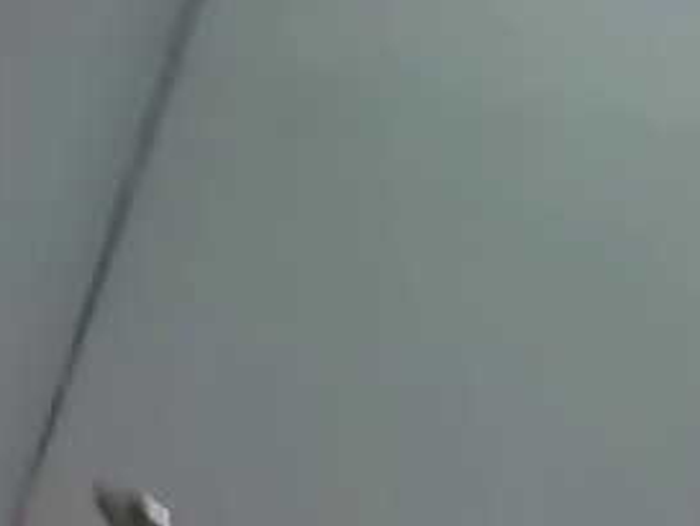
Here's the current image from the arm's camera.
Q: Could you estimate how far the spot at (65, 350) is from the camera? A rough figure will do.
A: Around 0.94 meters
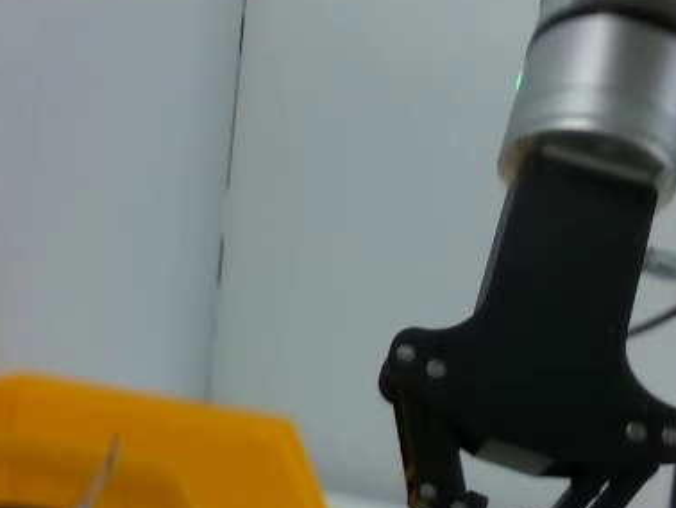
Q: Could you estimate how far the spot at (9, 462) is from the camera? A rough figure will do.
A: Around 0.50 meters
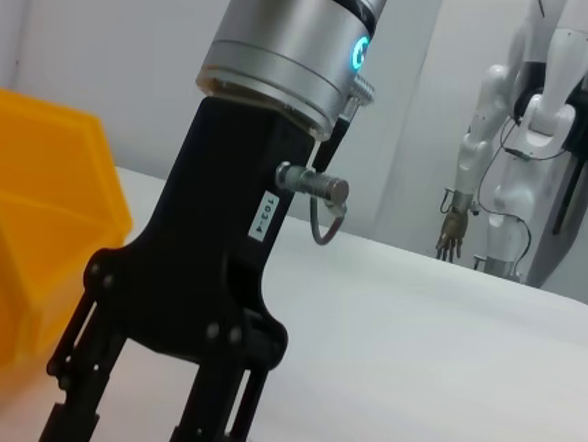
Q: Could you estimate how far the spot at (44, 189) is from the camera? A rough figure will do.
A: Around 0.50 meters
